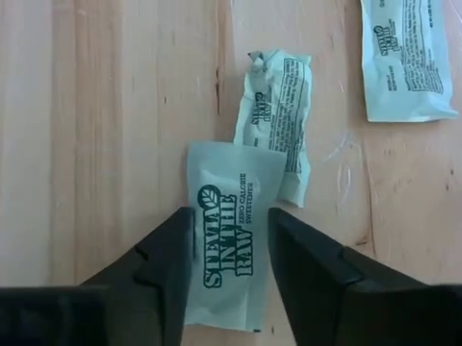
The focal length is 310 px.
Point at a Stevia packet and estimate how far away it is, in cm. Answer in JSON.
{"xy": [229, 235], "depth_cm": 10.4}
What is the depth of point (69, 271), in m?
0.104
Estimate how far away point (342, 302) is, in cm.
6.0
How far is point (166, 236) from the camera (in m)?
0.081
